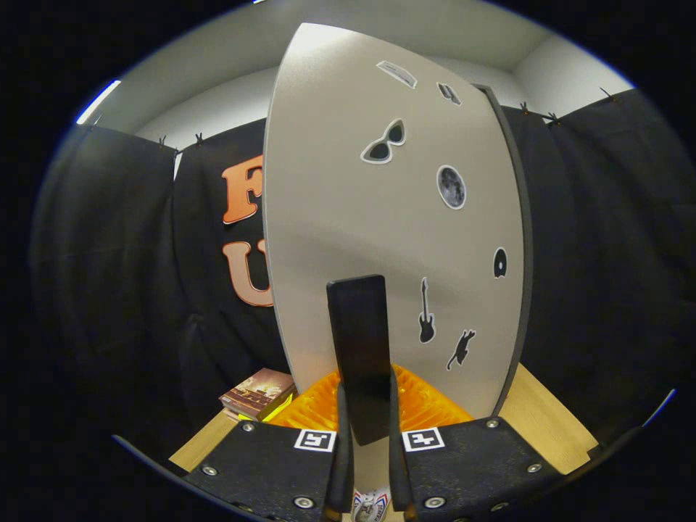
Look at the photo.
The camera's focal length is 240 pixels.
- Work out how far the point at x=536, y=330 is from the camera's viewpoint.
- 73.6 centimeters
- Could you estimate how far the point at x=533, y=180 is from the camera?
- 67.3 centimeters
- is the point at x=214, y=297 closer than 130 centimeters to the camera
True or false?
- true
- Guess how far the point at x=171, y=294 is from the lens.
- 80.1 centimeters
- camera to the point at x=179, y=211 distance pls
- 86.9 centimeters
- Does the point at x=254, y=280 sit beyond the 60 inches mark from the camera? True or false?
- false
